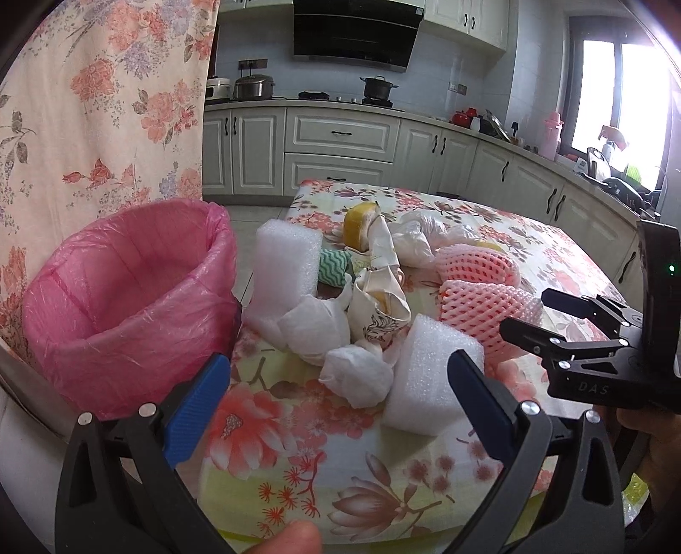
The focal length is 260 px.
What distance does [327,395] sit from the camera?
190 mm

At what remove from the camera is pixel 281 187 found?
1.739 metres

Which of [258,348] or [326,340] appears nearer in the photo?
[326,340]

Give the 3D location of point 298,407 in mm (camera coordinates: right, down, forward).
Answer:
(-30, 95, 179)

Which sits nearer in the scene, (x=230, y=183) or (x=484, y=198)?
(x=484, y=198)

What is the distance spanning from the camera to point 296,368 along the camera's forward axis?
0.206m

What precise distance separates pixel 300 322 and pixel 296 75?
7.318ft

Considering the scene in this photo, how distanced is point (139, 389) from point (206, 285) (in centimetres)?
9.8

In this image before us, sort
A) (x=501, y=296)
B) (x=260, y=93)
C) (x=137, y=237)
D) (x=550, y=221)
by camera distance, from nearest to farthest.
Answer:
(x=501, y=296)
(x=137, y=237)
(x=550, y=221)
(x=260, y=93)

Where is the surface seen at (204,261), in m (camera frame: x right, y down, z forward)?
(-0.098, -0.014, 0.174)

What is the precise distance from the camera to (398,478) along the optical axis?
0.140 metres

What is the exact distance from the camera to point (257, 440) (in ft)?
0.505

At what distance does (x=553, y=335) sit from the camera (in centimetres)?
12.4

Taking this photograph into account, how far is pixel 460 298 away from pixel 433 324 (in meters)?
0.061

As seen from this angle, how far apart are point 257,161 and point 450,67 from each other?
5.865ft

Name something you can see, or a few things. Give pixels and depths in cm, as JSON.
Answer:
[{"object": "tissue wad", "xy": [357, 376], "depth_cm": 16.0}, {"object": "pink-lined bin", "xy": [128, 299], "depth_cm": 28.9}, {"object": "white foam block", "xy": [430, 374], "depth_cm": 13.9}]

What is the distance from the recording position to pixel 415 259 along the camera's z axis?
297 mm

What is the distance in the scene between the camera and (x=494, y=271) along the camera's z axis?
0.247 metres
